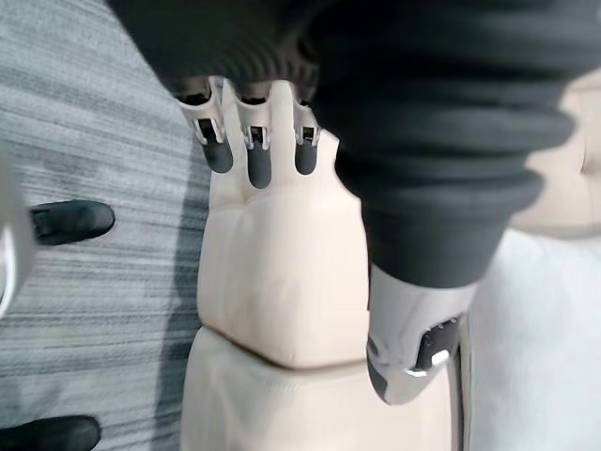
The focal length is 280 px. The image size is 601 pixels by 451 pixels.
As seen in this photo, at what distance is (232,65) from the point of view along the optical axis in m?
0.070

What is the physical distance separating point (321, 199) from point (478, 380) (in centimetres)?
35.7

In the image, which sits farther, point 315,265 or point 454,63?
point 315,265

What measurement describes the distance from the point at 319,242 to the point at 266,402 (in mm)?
188

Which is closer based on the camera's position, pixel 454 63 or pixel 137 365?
pixel 454 63

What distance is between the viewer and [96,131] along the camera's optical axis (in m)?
0.521

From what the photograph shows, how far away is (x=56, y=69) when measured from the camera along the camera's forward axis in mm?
495

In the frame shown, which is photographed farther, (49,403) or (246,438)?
(49,403)

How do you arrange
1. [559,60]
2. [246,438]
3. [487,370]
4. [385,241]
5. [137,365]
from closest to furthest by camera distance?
[559,60]
[385,241]
[246,438]
[487,370]
[137,365]

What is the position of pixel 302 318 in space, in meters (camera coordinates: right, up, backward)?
(-0.006, -0.096, -0.317)

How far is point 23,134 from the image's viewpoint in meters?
0.461

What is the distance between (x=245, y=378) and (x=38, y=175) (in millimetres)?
472

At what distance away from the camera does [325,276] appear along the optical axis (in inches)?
12.86

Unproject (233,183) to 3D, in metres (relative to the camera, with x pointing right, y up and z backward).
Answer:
(-0.124, 0.081, -0.473)

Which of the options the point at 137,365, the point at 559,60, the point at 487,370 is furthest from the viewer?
the point at 137,365

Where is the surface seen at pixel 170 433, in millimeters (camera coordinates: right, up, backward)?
(-268, -392, -555)

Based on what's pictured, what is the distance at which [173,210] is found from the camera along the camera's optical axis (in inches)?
23.17

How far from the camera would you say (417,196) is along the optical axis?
0.055 meters

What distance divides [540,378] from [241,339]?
411 mm

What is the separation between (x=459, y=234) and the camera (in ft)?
0.189

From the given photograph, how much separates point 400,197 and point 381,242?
0.013 meters

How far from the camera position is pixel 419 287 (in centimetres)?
6.6

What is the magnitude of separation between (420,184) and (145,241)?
0.612m
